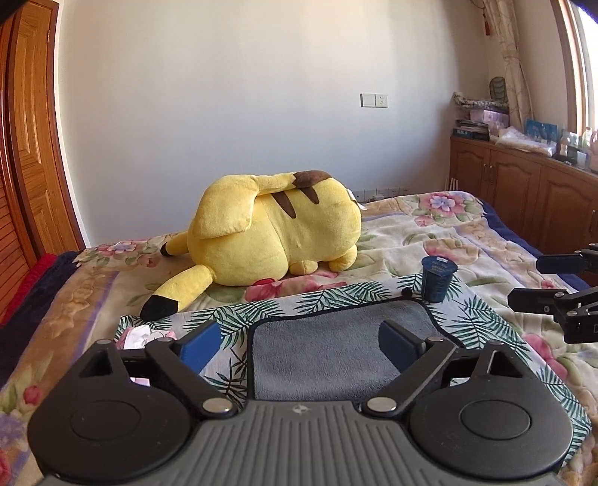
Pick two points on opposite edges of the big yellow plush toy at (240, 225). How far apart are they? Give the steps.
Physical size ≈ 22.9 cm
Endpoints: (228, 175), (255, 283)
Size in pixels = √((255 − 228)² + (283 − 175)²) = 111 px
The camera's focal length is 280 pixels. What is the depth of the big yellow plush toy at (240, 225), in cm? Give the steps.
Distance = focal length × physical size ÷ size in pixels = 280 × 22.9 ÷ 111 = 57.8 cm
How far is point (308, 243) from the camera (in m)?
0.58
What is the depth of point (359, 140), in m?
1.48
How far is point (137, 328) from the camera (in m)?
0.31
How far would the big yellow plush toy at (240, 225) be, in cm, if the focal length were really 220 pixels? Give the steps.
Distance = focal length × physical size ÷ size in pixels = 220 × 22.9 ÷ 111 = 45.4 cm
